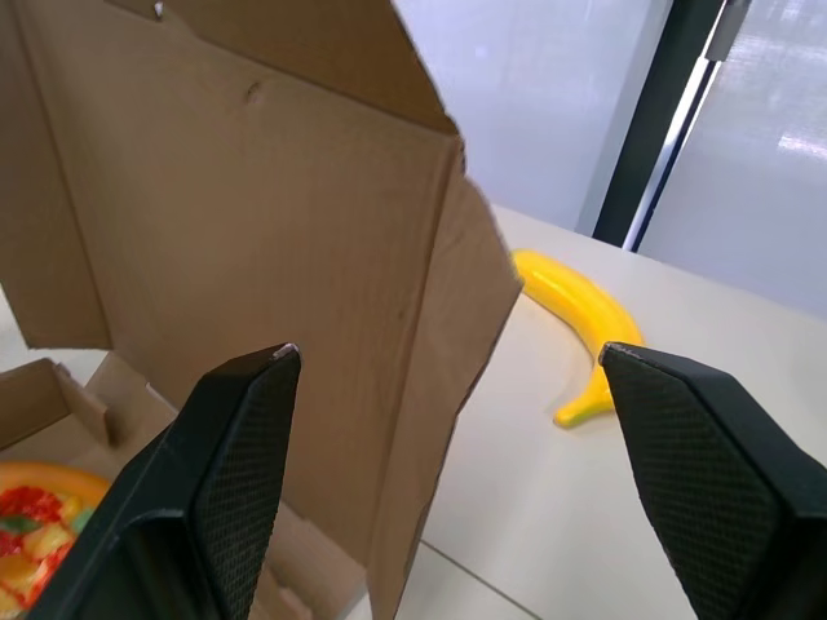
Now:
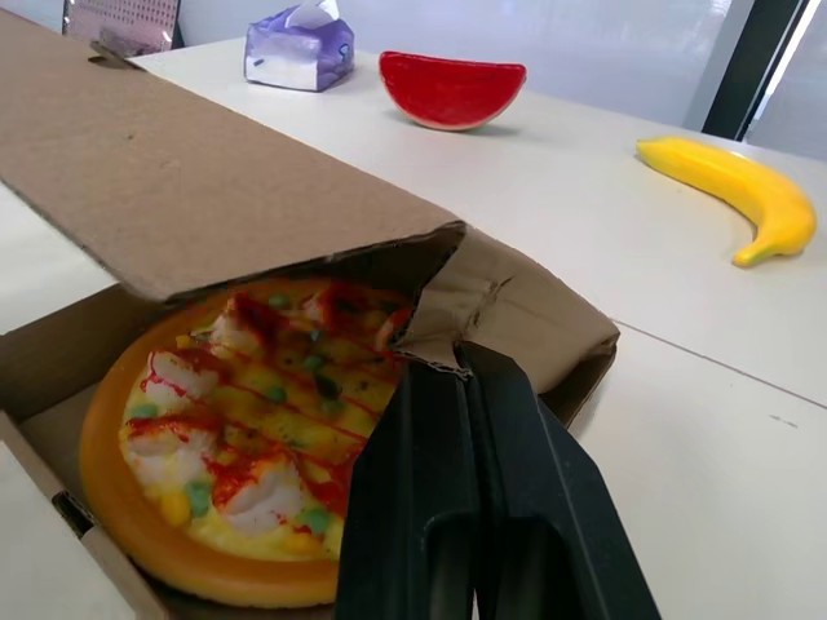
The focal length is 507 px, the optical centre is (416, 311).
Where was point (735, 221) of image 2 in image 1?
[578, 356]
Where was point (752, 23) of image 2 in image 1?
[638, 120]
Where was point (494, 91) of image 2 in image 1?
hidden
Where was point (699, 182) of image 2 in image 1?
[550, 306]
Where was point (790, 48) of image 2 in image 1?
[674, 145]
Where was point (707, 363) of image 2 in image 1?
[476, 583]
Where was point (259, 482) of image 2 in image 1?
out of view
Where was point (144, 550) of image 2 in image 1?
out of view
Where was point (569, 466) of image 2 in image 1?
on the gripper
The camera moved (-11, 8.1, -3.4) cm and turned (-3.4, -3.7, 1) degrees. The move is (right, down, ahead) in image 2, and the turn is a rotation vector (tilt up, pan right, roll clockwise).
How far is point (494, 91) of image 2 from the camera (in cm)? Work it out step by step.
Match in image 1: hidden, so can't triangulate
Depth by eye ≈ 45.9 cm
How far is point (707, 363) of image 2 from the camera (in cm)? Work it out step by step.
Match in image 1: (476, 583)
Lens distortion: small
Corrected for the turn = (476, 583) rotated by (3.4, 3.7, -1) degrees = (512, 547)
Shift in x = 512 - 707 = -195 px
Pixels from centre = 512 - 416 = 96 px
Depth = (focal length × move right - pixels from centre × move ahead) / shift = (507 × (-11) - 96 × (-3.4)) / (-195) = (-5577 - (-326.4)) / (-195) = -5250.6 / (-195) = 26.9 cm
